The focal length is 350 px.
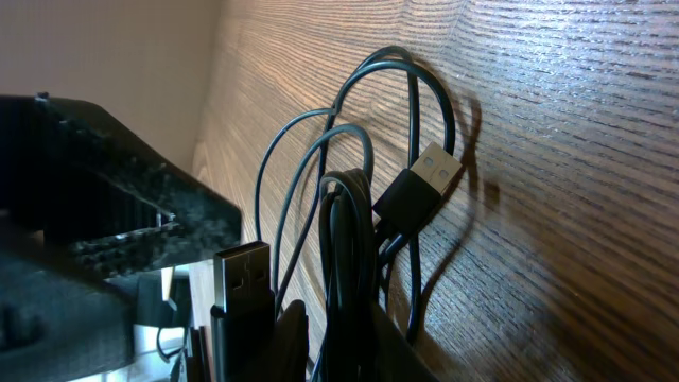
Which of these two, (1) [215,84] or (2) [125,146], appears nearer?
(2) [125,146]

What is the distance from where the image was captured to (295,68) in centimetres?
26.5

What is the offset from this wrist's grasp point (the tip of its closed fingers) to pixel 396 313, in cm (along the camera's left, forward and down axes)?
(-2.5, 4.4, 1.5)

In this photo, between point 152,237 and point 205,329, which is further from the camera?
point 205,329

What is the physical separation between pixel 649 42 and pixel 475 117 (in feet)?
0.151

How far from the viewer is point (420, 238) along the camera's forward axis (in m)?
0.132

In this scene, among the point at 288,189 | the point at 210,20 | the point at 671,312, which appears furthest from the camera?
the point at 210,20

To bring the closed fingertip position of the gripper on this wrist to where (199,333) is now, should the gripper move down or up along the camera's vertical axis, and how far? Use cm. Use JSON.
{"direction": "down", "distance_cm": 16.2}

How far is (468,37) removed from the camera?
0.121 m

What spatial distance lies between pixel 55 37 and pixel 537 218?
75.5 centimetres

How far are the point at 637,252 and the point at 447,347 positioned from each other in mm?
64

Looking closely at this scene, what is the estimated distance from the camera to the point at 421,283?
129 mm

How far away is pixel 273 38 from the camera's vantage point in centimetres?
32.7

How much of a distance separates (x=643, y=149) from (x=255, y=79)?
347 millimetres

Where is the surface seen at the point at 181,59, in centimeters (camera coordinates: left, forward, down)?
(29.7, 66.0, -25.1)

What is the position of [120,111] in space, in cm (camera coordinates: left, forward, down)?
(41.3, 65.4, -15.0)

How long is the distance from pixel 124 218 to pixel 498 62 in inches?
5.26

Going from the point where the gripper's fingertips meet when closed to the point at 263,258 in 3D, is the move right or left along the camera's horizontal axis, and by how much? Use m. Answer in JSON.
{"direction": "left", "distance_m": 0.019}

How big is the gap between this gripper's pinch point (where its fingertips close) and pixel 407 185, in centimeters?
4.3

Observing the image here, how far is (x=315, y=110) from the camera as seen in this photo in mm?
221

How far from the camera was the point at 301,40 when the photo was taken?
0.853 feet

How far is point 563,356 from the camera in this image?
3.32 inches

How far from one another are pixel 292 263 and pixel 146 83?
59.7cm

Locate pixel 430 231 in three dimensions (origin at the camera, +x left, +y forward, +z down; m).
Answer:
(-0.035, 0.128, 0.015)

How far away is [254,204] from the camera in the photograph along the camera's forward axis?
324 mm

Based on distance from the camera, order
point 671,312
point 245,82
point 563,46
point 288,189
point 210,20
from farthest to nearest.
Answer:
point 210,20
point 245,82
point 288,189
point 563,46
point 671,312

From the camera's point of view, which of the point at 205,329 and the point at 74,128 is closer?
the point at 74,128
